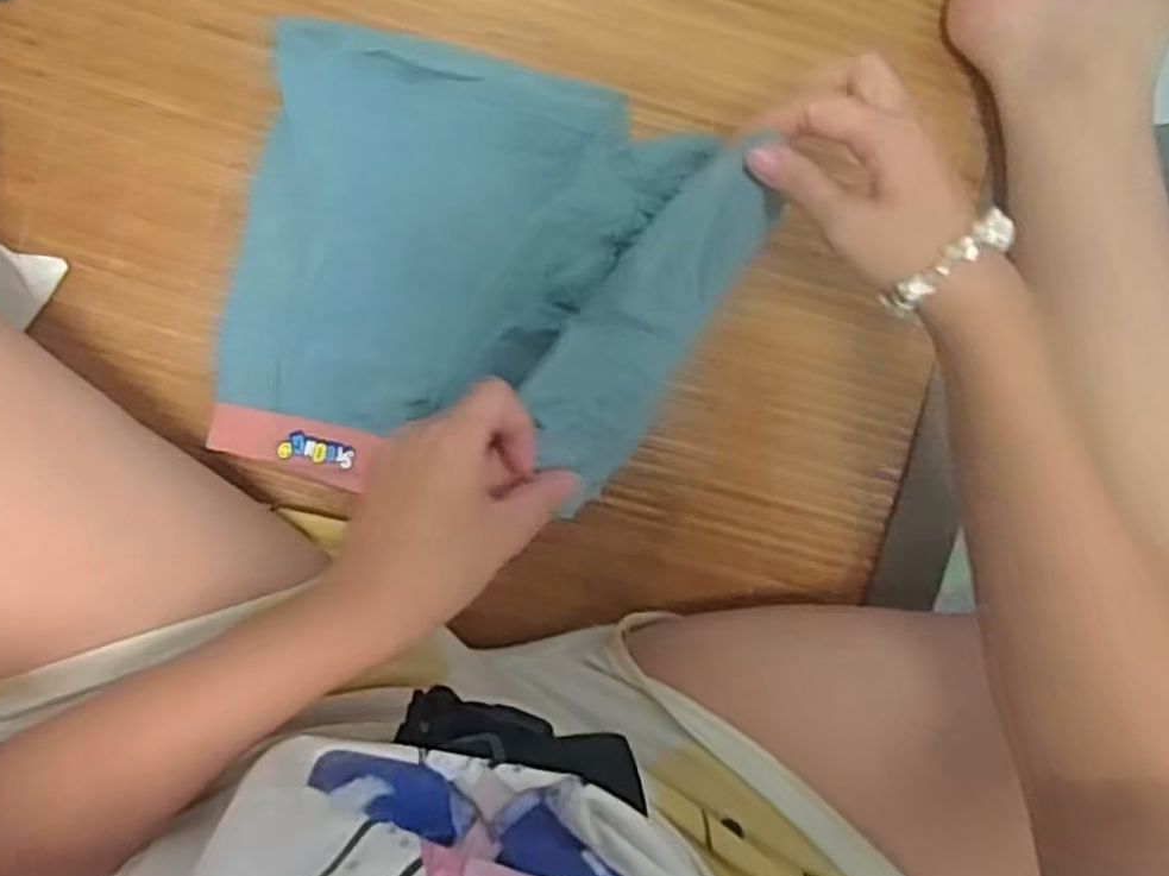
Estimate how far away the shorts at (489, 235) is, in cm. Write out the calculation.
Edges: (254, 166), (753, 260)
Real size ≈ 26.9 cm
Size in the image = √((753 - 254)² + (260 - 166)²) = 508 px
Focal length ≈ 870 px
Distance from the camera = focal length × real size / size in the image = 870 × 26.9 / 508 = 46.1 cm
